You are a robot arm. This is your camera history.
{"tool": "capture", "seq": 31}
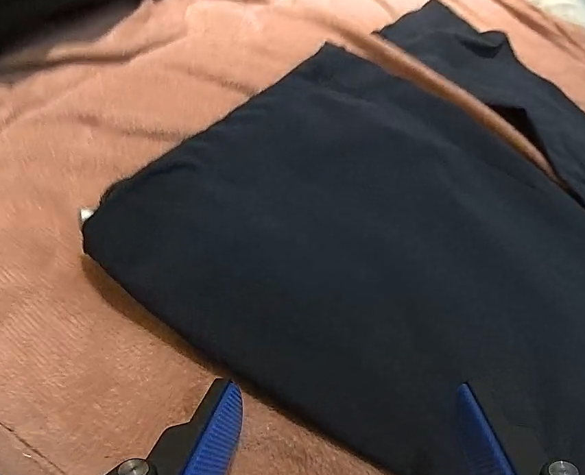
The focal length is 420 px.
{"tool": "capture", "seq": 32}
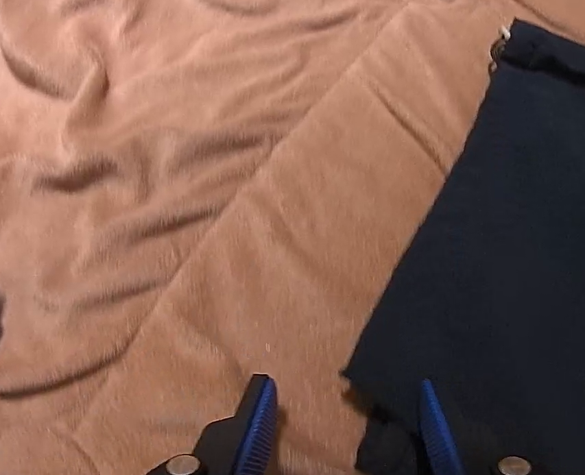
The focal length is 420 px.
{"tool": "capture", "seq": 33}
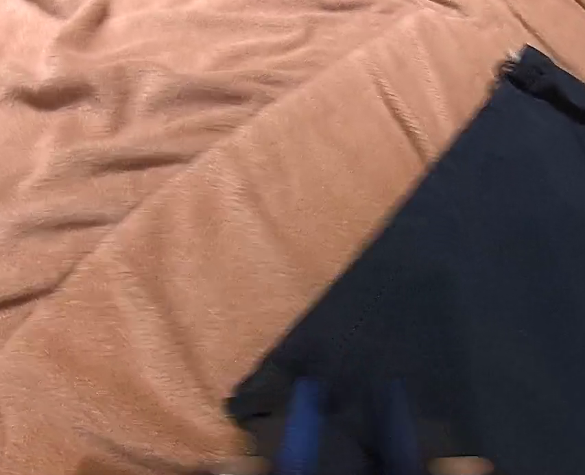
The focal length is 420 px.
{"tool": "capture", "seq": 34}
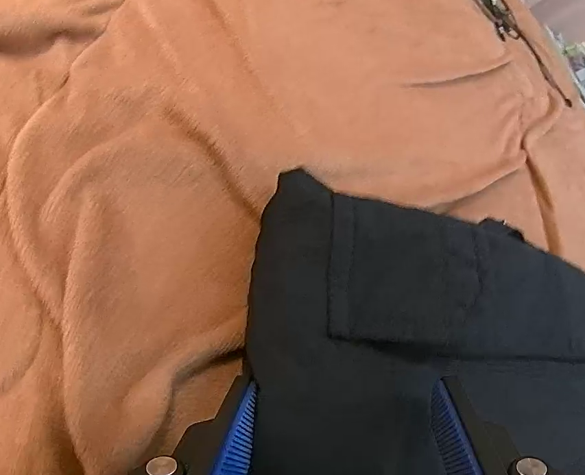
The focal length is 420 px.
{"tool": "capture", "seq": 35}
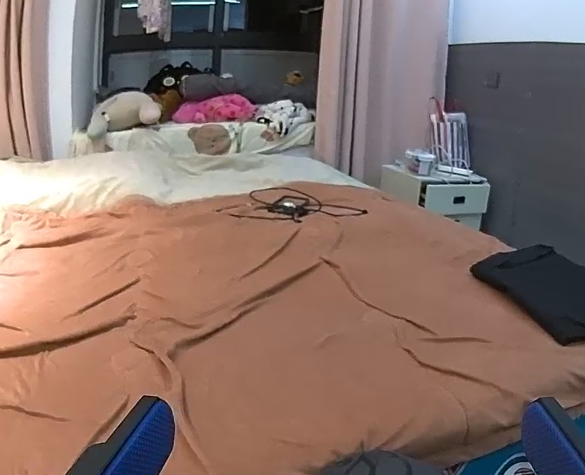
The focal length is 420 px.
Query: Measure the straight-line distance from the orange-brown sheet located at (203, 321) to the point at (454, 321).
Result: Approximately 36.7 centimeters
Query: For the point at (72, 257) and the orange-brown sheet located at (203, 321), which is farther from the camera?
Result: The point at (72, 257)
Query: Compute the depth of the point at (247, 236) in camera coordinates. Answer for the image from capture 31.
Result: Approximately 14.8 centimeters
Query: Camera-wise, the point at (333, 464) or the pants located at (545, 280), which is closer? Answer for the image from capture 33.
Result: The point at (333, 464)
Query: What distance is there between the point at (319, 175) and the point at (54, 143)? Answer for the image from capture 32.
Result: Approximately 12.8 centimeters
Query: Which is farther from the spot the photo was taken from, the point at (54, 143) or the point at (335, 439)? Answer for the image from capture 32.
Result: The point at (54, 143)
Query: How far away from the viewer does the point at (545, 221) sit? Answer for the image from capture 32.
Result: Approximately 15.1 centimeters
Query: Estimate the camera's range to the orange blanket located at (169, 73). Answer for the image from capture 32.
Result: Approximately 20.5 centimeters
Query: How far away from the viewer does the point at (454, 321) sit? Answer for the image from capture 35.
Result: Approximately 59.0 centimeters
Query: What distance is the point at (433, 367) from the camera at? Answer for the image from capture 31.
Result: Approximately 14.2 centimeters
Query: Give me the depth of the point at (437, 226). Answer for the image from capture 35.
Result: Approximately 100.4 centimeters
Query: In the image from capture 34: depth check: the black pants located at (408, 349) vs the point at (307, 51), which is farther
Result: The point at (307, 51)
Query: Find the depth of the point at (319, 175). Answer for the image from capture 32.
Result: Approximately 17.1 centimeters
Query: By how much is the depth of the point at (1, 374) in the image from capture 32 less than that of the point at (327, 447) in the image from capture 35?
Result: 24.0 centimeters
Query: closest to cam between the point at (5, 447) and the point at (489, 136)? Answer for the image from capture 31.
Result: The point at (5, 447)
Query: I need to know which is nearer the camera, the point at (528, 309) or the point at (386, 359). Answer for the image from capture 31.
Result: The point at (386, 359)
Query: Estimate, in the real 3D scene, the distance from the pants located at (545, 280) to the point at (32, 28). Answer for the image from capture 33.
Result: Approximately 25.9 centimeters
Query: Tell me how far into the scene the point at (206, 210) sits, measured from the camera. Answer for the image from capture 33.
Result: Approximately 13.9 centimeters
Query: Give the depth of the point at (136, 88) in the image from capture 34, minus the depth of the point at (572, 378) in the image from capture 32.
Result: 3.9 centimeters
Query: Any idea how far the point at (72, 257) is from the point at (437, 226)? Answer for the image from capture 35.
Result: Approximately 84.8 centimeters
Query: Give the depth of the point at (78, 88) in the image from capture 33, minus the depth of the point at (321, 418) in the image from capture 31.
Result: 2.6 centimeters
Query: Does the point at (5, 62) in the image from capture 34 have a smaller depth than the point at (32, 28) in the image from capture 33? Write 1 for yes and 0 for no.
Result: 1
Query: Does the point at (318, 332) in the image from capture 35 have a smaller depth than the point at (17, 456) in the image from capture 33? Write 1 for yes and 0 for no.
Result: 0
